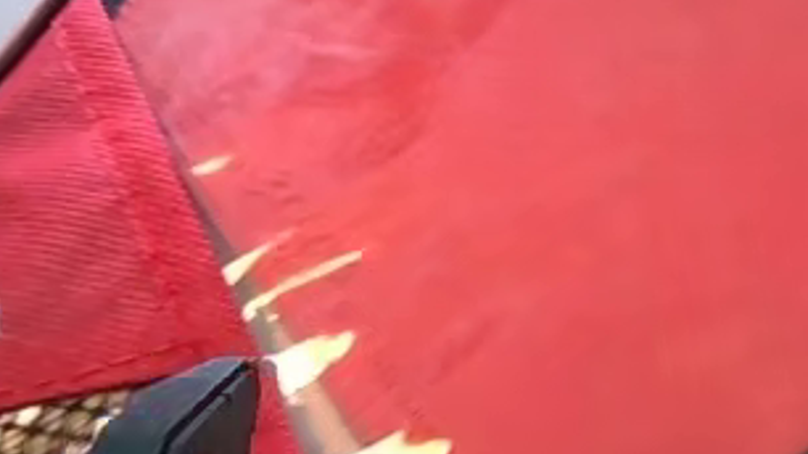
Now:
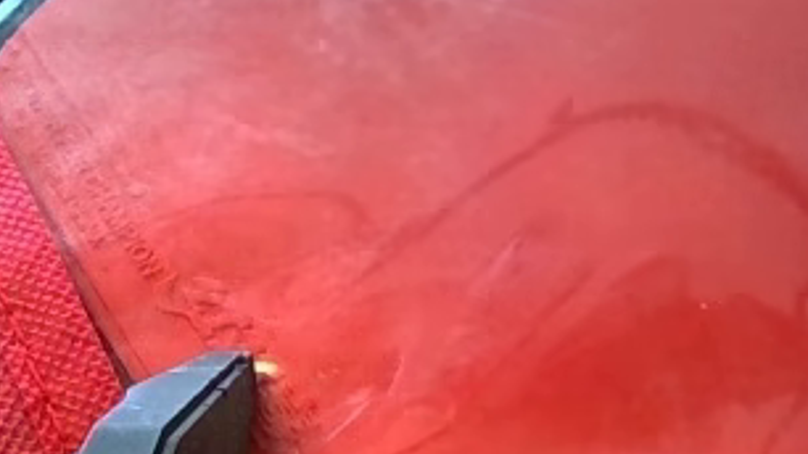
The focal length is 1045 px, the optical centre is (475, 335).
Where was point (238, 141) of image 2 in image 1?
[305, 60]
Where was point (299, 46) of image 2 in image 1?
out of view
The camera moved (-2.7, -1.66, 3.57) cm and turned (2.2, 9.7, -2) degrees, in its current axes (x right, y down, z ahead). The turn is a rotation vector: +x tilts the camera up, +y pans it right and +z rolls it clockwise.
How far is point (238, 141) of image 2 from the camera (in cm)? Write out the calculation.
Match in image 1: (305, 60)
Lens distortion: small
Without the rotation = (305, 60) rotated by (-2.2, -9.7, 2) degrees = (129, 83)
Shift in x = 129 - 238 = -109 px
Pixels from centre = 129 - 475 = -346 px
Depth = (focal length * move right - pixels from centre * move ahead) / shift = (1045 * (-2.7) - (-346) * 3.57) / (-109) = (-2821.5 - (-1235.22)) / (-109) = -1586.28 / (-109) = 14.6 cm
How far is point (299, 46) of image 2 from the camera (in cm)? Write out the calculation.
Match in image 1: out of view, so can't triangulate
Depth by eye ≈ 15.2 cm
